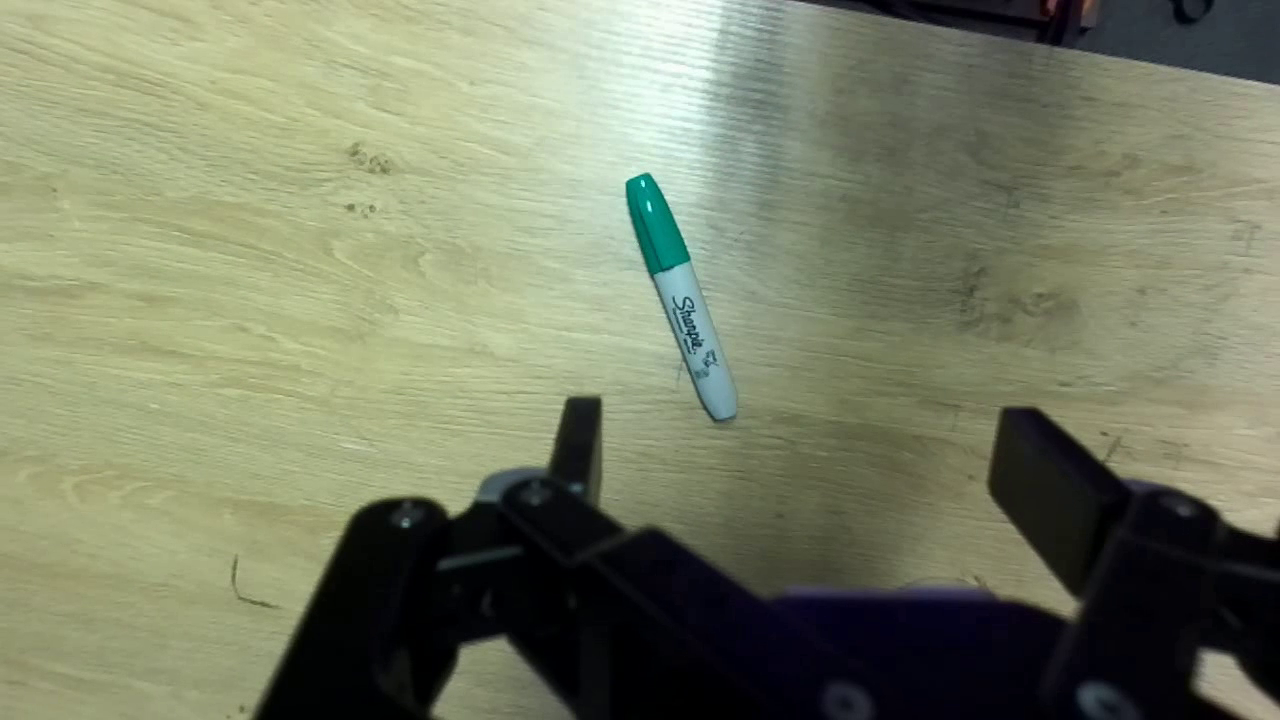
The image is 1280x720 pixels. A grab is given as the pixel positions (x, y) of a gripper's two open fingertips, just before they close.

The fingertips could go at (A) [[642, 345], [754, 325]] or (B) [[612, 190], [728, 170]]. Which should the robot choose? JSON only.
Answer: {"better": "A", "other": "off_balance"}

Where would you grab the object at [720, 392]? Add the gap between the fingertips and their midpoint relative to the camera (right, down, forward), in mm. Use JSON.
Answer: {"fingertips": [[647, 314], [721, 284]], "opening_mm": 44, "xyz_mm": [21, -34, 403]}

